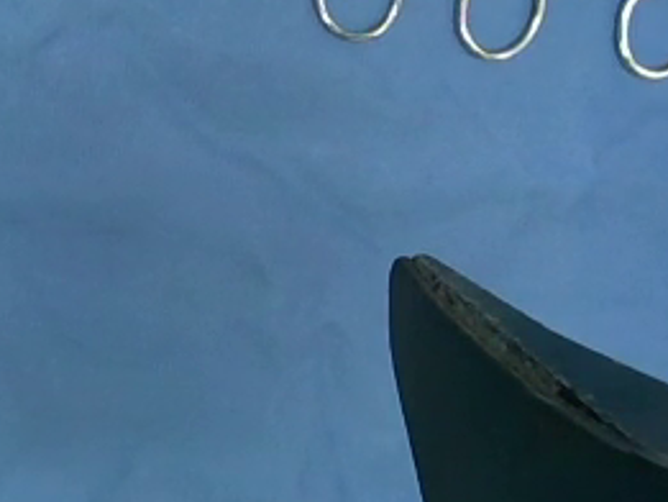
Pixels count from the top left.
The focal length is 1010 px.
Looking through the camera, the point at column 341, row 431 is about 327 mm away.
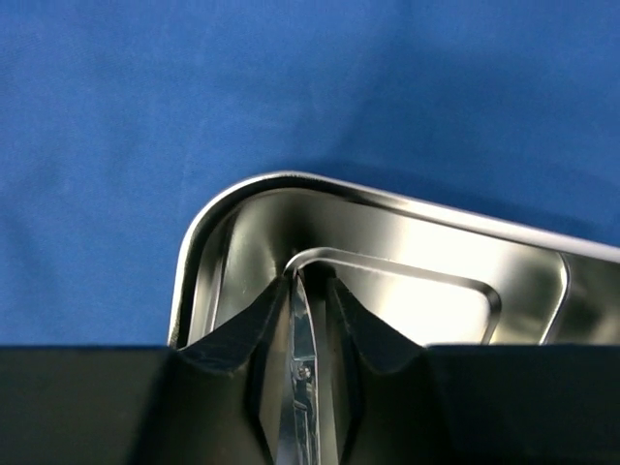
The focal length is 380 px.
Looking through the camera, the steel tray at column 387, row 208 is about 138 mm away.
